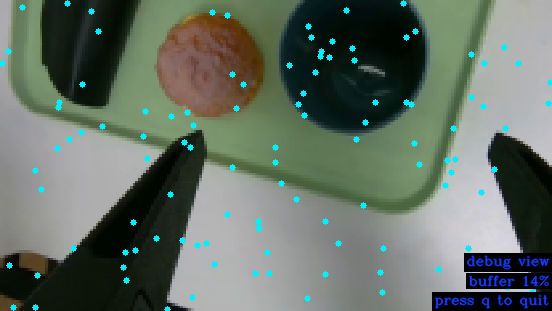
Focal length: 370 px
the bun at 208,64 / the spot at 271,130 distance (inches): 3.0
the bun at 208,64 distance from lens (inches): 9.6
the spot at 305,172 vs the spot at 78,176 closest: spot at 305,172
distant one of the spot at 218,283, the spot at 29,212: spot at 29,212
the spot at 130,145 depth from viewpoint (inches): 13.5
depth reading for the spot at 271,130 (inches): 11.7
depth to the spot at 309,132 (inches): 11.3
